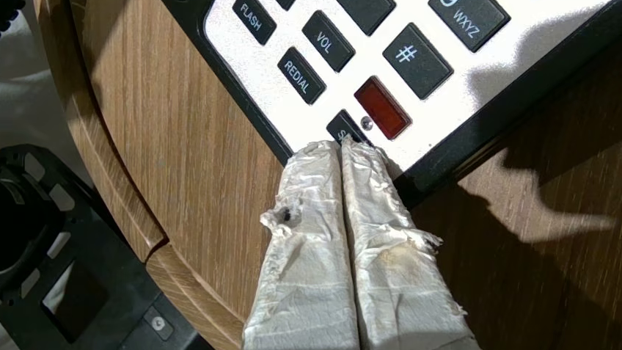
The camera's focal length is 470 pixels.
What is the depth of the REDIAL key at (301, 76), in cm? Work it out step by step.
True size ≈ 1.5 cm
Opposite edges: (284, 55), (318, 97)
Size in pixels = √((318 − 284)² + (97 − 55)²) = 54 px
Distance from the camera = focal length × true size / size in pixels = 470 × 1.5 / 54 = 13.1 cm
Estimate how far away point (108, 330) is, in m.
0.42
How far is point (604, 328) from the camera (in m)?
0.13
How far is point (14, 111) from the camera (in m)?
0.49
